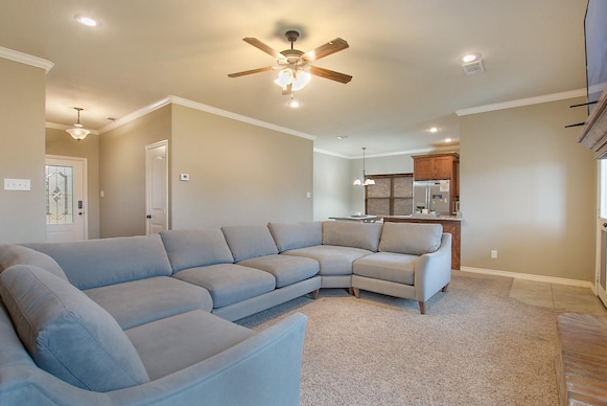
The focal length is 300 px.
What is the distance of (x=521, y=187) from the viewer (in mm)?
4435

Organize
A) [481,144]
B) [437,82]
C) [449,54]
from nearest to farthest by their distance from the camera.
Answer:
[449,54]
[437,82]
[481,144]

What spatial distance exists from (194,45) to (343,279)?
2.89m

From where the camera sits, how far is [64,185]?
5.93 m

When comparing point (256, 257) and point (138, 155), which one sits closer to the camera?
point (256, 257)

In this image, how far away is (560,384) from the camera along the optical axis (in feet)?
4.84

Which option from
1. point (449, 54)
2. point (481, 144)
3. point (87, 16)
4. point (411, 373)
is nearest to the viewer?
point (411, 373)

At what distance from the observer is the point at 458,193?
7165mm

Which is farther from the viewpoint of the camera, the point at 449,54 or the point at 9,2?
the point at 449,54

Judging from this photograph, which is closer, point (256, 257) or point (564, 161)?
point (256, 257)

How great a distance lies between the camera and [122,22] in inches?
98.5

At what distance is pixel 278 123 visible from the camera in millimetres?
5843

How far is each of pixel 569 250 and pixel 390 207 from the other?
5.32m

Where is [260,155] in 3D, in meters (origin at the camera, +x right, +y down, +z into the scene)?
(-0.81, -0.90, 5.67)

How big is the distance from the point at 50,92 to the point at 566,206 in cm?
725

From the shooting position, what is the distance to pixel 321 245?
4383 millimetres

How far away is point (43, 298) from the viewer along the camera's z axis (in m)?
0.87

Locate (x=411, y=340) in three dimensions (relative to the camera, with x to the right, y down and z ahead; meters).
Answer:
(0.85, 1.10, 2.43)

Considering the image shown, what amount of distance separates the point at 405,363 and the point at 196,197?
12.0 feet

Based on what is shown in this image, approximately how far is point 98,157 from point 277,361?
6.85 metres

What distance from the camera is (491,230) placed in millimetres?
4655

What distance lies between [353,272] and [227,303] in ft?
5.21

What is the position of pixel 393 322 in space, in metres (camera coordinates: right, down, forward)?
(0.82, 1.09, 2.78)
